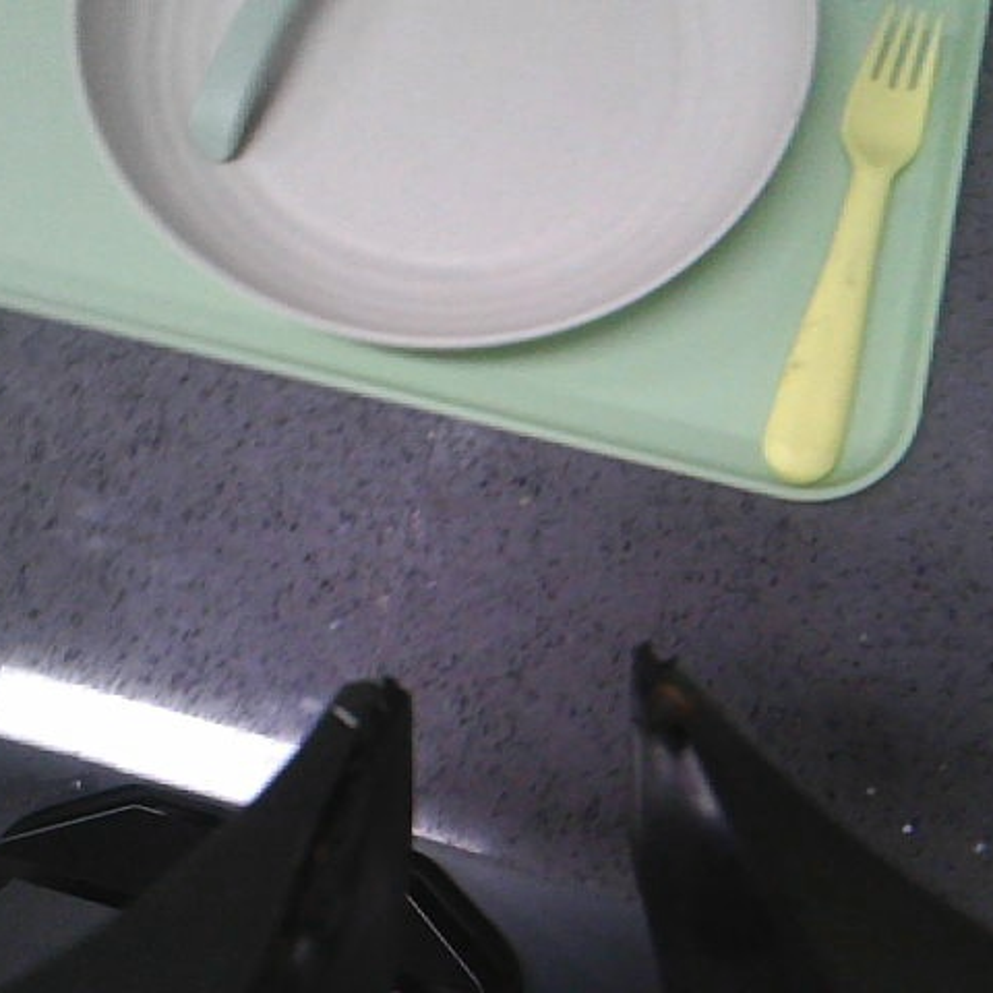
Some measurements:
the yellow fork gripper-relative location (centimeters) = right: 12.5, then up: 7.4, then forward: 26.1
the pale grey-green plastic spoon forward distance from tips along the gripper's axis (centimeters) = 25.2
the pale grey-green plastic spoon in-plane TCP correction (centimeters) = left: 8.9, then up: 7.2
